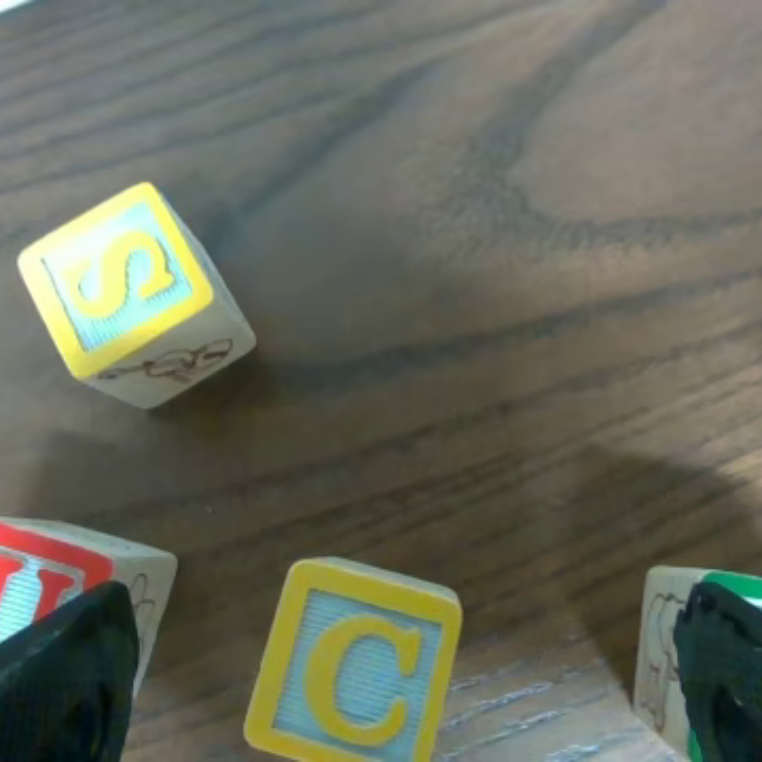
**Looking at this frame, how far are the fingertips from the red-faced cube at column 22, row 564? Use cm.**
6.7

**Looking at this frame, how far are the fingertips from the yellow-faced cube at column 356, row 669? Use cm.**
1.9

